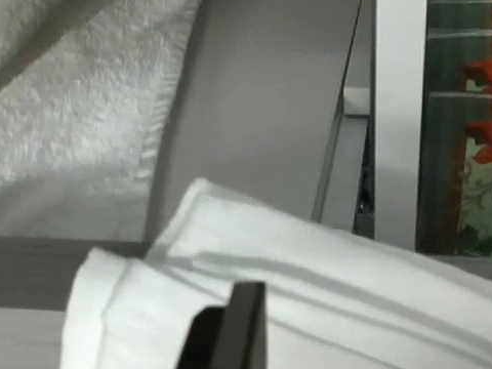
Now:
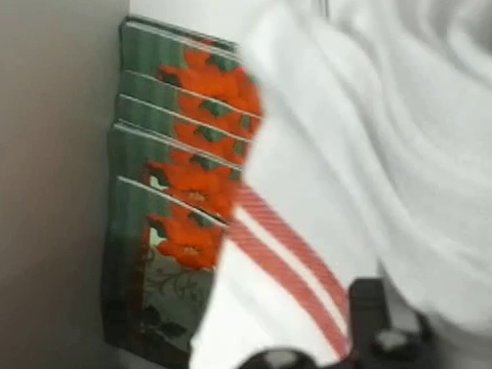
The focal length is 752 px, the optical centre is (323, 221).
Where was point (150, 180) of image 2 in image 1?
[466, 85]
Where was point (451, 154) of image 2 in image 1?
out of view
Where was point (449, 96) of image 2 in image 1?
out of view
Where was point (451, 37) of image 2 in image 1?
out of view
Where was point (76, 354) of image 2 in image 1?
hidden
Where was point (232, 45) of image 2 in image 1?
out of view
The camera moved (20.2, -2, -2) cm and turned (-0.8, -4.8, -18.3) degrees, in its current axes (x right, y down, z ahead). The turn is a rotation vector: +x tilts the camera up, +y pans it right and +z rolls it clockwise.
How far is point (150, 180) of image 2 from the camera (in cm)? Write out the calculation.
Same point in image 1: (466, 85)
Lens distortion: small
Corrected for the turn = (466, 85) rotated by (0.8, 4.8, 18.3) degrees = (570, 134)
Parallax in x = 570 − 150 = 420 px
Pixels from centre = 570 − 323 = 247 px
Depth = (focal length × move right − pixels from centre × move ahead) / parallax = (752 × 20.2 − 247 × (-2)) / 420 = (15190.4 − (-494)) / 420 = 15684.4 / 420 = 37.3 cm
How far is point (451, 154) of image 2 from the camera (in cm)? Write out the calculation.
Same point in image 1: out of view, so can't triangulate
Estimated depth ≈ 14.5 cm
